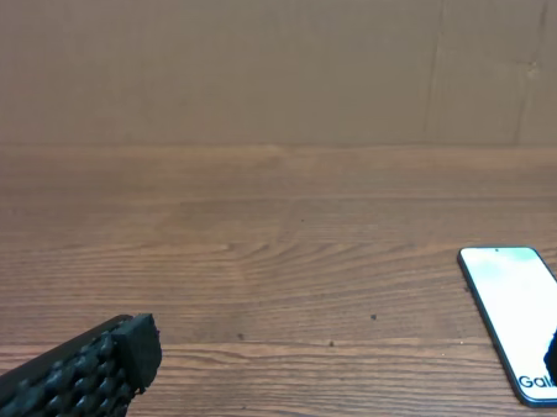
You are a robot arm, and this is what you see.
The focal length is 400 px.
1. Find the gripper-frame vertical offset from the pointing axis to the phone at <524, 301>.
Down 14.7 cm.
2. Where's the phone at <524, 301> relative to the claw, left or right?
Right.
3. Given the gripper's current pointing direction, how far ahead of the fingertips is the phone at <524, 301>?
18.2 cm.
